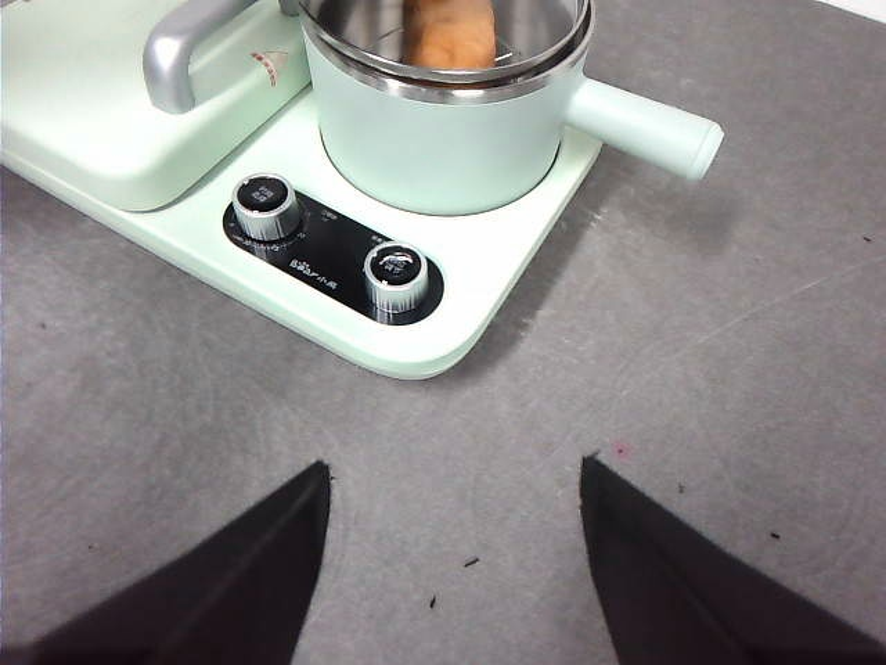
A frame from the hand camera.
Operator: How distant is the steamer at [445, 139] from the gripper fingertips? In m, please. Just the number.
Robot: 0.232
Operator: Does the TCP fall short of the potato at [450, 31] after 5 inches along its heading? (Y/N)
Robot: Y
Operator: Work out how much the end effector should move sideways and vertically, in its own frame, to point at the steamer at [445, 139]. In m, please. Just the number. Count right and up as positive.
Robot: (-0.005, 0.048)
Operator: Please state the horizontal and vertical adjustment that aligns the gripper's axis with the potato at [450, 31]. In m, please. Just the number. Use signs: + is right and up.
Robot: (-0.002, 0.100)
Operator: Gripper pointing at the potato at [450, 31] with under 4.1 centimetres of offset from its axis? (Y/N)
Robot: N
